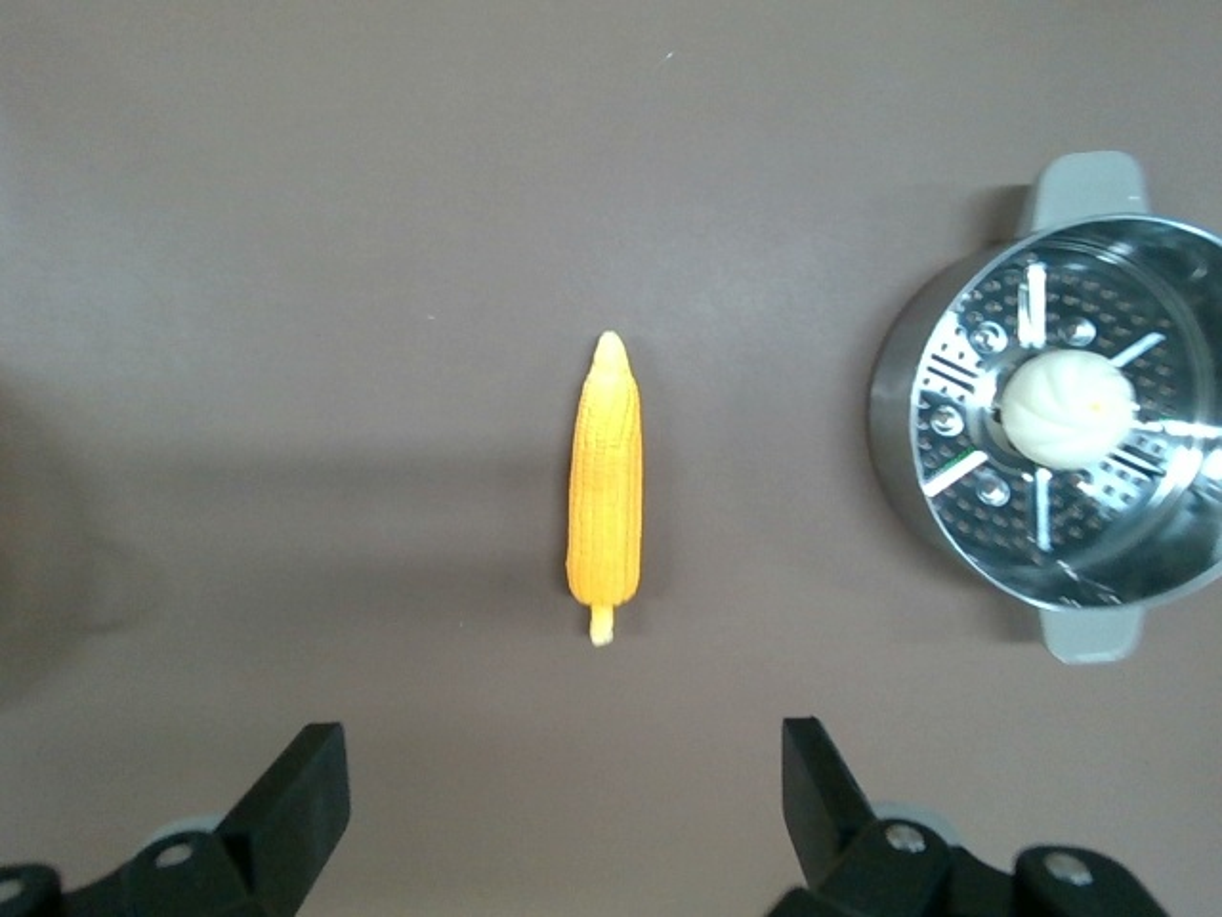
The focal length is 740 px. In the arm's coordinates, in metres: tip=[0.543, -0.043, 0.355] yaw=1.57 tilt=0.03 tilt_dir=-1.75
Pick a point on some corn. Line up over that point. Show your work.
Corn: at (604, 478)
Where the gripper would land: (606, 502)
Gap right in the image ~ -0.001 m
Gap up in the image ~ 0.015 m
Image right, in the arm's axes = (cos(yaw), sin(yaw)) = (cos(1.57), sin(1.57)) = (0.001, 1.000)
Image up, in the arm's axes = (-sin(yaw), cos(yaw)) = (-1.000, 0.001)
Move = gap right * image right + gap up * image up = -0.001 * (0.001, 1.000) + 0.015 * (-1.000, 0.001) = (-0.015, -0.001) m
Target = tip + move = (0.543, -0.043) + (-0.015, -0.001) = (0.528, -0.044) m
Length of the move = sqrt((-0.015)**2 + (-0.001)**2) = 0.015 m
Lined up already (within 0.02 m)? 0.015 < 0.02, so yes
